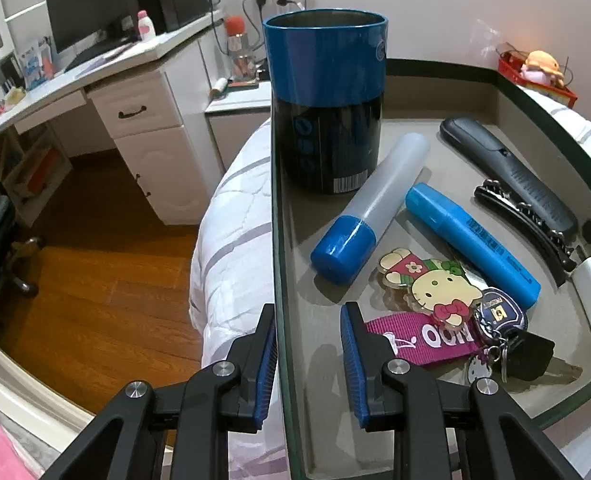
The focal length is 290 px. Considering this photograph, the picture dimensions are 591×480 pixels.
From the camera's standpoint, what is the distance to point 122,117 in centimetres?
70.4

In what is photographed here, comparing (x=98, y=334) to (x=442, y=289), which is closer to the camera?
(x=442, y=289)

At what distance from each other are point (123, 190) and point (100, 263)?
43.6 cm

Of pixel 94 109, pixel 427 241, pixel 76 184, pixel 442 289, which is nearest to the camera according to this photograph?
pixel 442 289

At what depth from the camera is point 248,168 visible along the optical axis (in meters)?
0.217

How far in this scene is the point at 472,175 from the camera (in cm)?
18.9

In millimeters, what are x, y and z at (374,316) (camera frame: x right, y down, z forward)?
(38, 38, 138)

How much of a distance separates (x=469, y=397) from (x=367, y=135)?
0.139 m

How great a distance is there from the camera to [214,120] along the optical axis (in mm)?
873

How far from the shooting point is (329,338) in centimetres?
13.5

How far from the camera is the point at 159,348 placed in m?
0.802

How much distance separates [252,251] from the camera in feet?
0.548

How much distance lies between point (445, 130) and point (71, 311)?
129.2cm

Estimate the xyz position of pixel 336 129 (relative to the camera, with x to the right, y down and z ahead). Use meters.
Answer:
(0.021, -0.058, 0.145)

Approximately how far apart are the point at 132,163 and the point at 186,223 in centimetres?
32.2

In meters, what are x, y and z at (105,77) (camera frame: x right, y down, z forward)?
(-0.552, -0.460, 0.618)

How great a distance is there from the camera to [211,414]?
2.33 inches

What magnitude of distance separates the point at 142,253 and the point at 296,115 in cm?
107.9

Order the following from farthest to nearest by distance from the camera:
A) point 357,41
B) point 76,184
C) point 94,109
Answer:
point 76,184 > point 94,109 > point 357,41

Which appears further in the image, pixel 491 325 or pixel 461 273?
pixel 461 273

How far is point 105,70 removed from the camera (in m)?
0.575

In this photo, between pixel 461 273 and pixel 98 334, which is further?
pixel 98 334

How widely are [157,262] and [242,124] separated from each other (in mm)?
573
